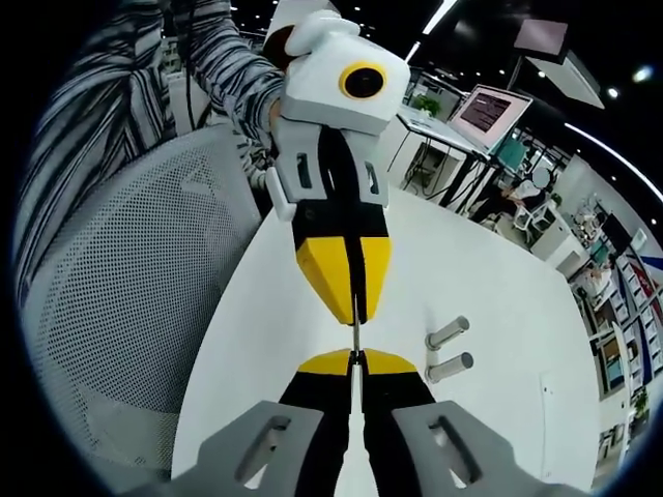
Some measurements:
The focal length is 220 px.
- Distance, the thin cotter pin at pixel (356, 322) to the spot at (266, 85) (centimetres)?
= 19.6
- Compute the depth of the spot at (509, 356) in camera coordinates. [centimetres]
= 27.2
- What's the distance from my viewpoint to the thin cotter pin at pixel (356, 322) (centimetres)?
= 11.6
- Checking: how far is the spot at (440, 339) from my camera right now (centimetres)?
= 23.9
